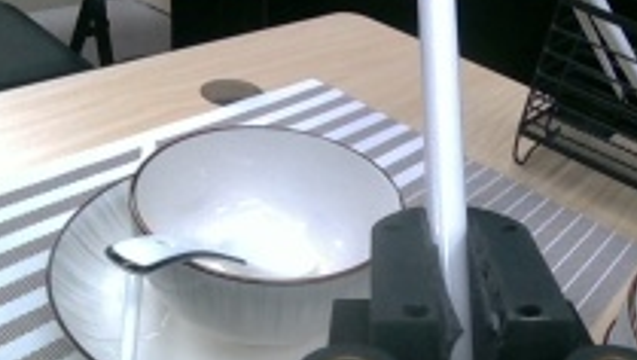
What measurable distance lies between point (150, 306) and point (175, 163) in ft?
0.222

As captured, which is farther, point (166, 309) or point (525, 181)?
point (525, 181)

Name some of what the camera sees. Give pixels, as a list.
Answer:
- chopstick (437, 163)

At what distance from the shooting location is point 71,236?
31.2cm

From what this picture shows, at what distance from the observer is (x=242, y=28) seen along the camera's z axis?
1.658 m

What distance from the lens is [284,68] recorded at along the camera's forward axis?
580mm

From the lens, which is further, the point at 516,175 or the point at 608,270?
the point at 516,175

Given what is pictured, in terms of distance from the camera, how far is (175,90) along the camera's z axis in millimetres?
517

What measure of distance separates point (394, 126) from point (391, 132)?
0.040ft

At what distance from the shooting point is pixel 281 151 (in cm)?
33.2

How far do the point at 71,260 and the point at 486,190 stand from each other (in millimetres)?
274

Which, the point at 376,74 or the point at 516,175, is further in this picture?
the point at 376,74

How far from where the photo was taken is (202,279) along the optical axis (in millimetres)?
238

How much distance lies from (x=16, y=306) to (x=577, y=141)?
40.0cm

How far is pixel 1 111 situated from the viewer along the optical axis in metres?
0.455

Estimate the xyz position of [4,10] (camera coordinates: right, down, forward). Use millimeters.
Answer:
(-522, -282, 1172)

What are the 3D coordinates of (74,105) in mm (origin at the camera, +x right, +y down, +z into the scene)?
(-167, -51, 477)

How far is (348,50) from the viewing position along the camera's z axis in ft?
2.095
